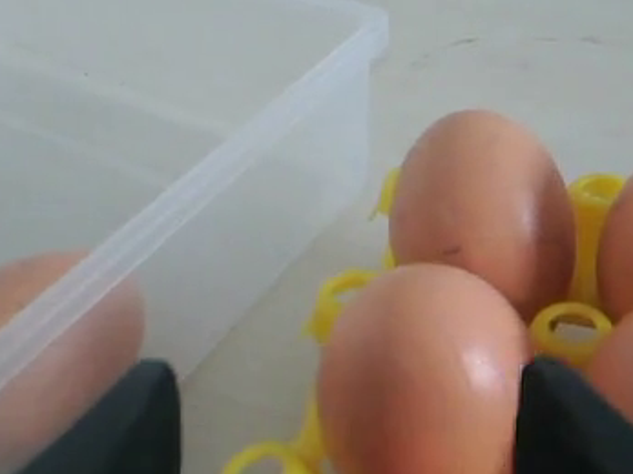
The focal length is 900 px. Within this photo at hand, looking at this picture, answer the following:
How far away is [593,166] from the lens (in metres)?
0.301

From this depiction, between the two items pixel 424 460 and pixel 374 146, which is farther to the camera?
pixel 374 146

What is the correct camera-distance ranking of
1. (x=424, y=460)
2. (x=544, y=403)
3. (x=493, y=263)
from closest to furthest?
(x=544, y=403), (x=424, y=460), (x=493, y=263)

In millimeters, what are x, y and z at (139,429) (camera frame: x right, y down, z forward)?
(-19, 21, 101)

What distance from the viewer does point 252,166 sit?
0.751ft

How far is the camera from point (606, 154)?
0.306m

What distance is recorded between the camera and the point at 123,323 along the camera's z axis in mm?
205

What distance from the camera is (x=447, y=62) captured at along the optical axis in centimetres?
36.3

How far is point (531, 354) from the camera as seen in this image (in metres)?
0.166

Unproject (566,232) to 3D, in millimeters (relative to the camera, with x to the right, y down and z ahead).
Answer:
(56, -1, 201)

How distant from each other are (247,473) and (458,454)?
0.141 ft

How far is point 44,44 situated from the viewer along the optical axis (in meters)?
0.388

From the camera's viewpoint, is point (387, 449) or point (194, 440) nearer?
point (387, 449)

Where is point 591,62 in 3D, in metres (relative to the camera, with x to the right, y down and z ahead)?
(0.111, -0.070, 0.354)

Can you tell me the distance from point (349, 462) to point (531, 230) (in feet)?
0.217

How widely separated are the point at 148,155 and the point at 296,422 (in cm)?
13.6

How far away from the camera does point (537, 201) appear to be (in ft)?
0.639

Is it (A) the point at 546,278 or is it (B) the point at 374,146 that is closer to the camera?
(A) the point at 546,278

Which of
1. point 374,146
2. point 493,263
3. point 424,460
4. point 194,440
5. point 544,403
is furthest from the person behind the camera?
point 374,146

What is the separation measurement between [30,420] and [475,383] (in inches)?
3.67

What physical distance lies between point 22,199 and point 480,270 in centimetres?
18.2

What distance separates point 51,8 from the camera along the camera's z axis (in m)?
0.369

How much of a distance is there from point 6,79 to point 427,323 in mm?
278
